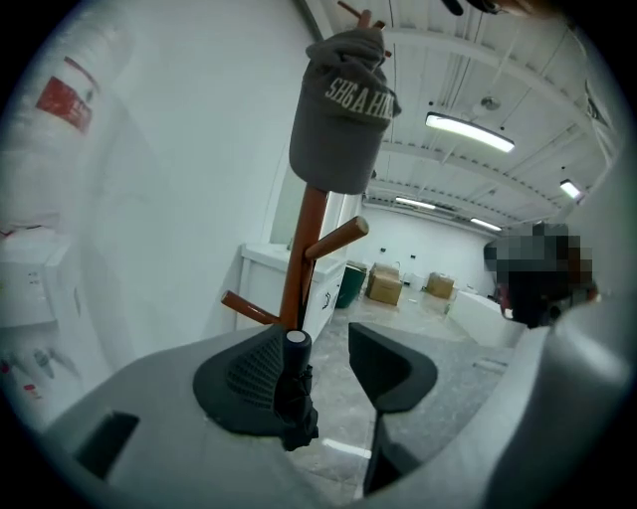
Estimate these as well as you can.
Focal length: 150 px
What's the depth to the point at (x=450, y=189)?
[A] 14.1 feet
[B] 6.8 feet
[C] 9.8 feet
C
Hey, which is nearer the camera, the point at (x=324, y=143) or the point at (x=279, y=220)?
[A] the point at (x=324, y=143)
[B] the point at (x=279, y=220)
A
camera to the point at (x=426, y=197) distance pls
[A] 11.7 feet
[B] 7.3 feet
A
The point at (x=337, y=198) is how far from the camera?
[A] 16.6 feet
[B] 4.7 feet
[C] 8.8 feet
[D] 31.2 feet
C
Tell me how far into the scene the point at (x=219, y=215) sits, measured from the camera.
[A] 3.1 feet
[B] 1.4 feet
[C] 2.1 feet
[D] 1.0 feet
C
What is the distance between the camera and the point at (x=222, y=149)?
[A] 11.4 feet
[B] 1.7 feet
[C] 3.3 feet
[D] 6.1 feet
B
